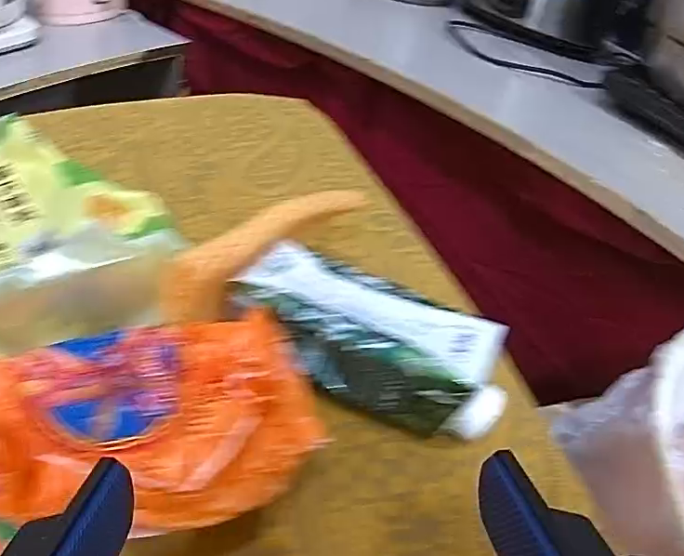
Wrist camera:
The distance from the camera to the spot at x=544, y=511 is 91 mm.
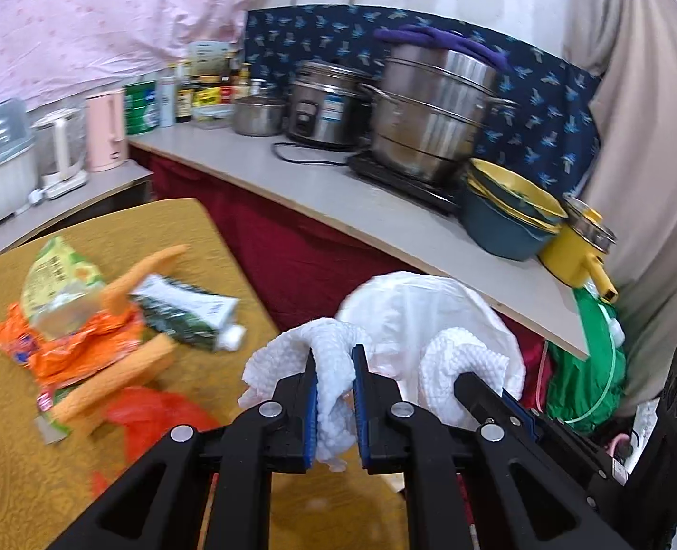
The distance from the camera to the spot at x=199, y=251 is 406 mm.
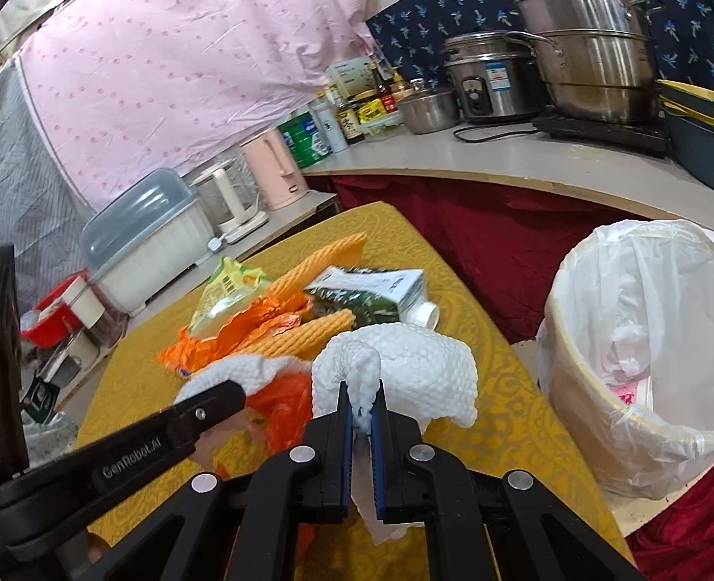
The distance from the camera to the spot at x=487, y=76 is 592 mm.
